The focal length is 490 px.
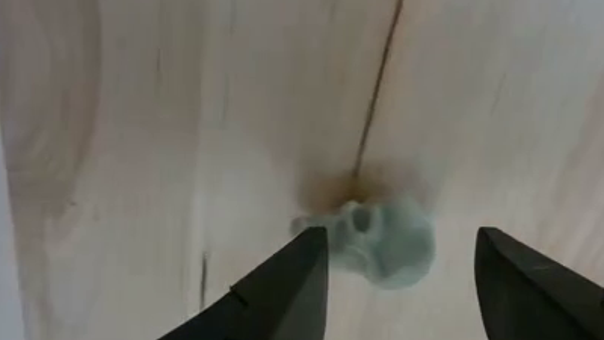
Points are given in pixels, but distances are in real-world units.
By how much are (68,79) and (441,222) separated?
0.305ft

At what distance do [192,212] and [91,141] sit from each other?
0.028 m

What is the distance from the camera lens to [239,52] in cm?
10.8

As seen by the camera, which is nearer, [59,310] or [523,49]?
[523,49]

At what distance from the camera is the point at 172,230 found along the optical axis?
12.9 cm

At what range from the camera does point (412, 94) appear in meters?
0.110

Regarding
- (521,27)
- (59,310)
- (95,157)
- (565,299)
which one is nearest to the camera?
(565,299)

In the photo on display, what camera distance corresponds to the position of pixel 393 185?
120mm

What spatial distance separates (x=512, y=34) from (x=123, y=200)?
99 mm

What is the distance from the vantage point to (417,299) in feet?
0.444

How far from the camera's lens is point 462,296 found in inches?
5.27

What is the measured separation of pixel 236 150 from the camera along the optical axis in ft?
0.389

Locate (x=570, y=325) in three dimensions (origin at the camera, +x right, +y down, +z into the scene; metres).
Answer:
(0.038, 0.022, 0.065)

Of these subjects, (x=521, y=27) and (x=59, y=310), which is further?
(x=59, y=310)

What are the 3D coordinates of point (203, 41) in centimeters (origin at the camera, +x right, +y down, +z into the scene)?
(-2.1, -2.7, 10.8)

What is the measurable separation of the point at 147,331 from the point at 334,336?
0.053m

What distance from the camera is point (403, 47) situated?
0.105 meters

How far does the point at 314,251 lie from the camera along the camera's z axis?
0.300ft

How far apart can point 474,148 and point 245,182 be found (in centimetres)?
5.6

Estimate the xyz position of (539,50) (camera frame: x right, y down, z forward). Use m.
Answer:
(0.053, -0.026, 0.103)

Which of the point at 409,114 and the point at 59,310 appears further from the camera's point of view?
the point at 59,310

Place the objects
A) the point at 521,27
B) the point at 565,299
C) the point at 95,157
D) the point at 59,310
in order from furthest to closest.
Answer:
the point at 59,310
the point at 95,157
the point at 521,27
the point at 565,299
